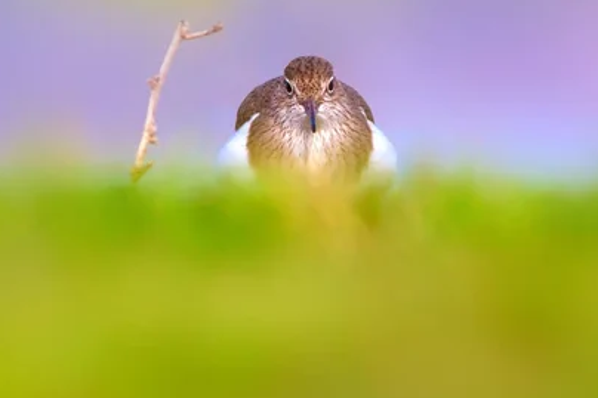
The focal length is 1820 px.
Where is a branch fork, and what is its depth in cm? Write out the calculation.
Position in the image: (156, 93)
Opposite edges: (132, 181), (187, 22)
Apparent span = √((187 - 132)² + (181 - 22)²) = 168 px
True span ≈ 6.4 cm
Distance = focal length · true span / apparent span = 1820 · 6.4 / 168 = 69.3 cm
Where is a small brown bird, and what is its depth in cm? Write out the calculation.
Position in the image: (308, 127)
Opposite edges: (237, 117), (387, 138)
Apparent span = √((387 - 237)² + (138 - 117)²) = 151 px
True span ≈ 7.7 cm
Distance = focal length · true span / apparent span = 1820 · 7.7 / 151 = 92.8 cm
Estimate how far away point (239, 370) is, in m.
0.49
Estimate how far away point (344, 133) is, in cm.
91.4
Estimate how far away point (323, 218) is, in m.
0.57
